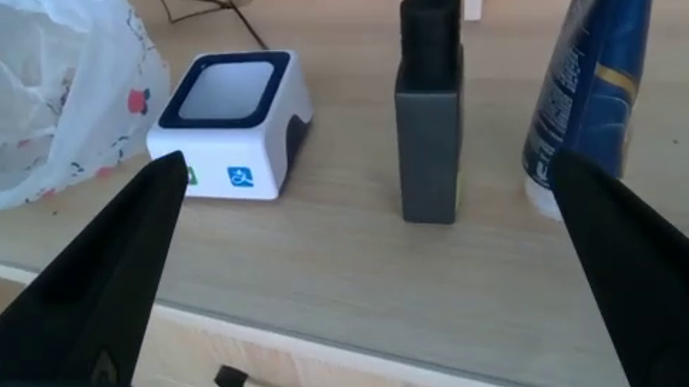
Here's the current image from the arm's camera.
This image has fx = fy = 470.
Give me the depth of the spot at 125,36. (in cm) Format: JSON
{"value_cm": 40.7}
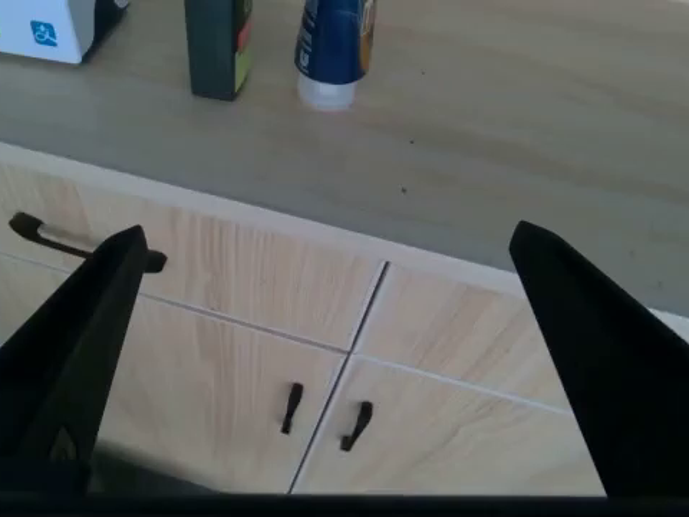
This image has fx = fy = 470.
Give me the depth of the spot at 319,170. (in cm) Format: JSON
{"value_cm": 33.7}
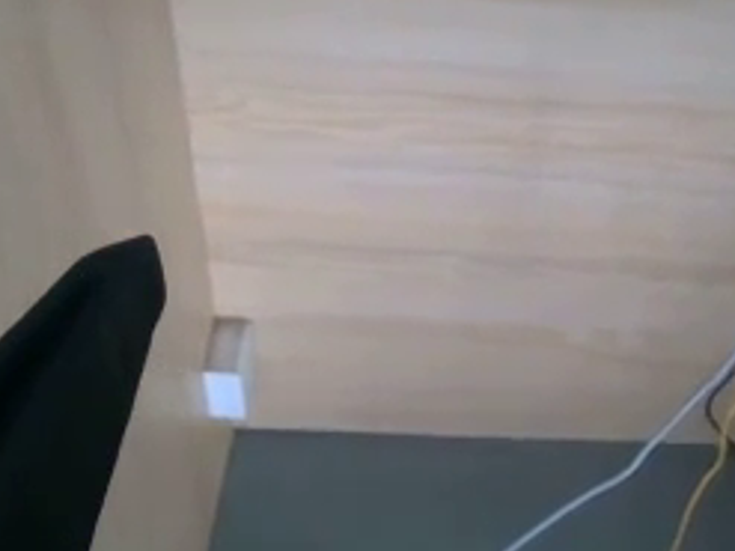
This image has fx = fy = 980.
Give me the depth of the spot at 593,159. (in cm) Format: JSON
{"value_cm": 90.5}
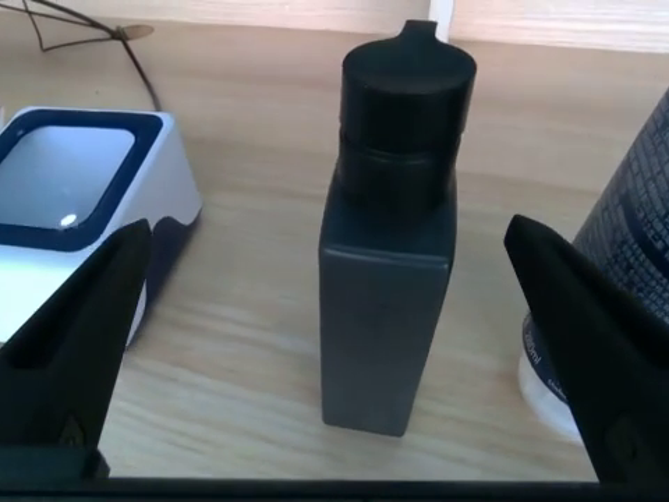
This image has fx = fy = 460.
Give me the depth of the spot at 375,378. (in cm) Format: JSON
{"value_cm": 15.7}
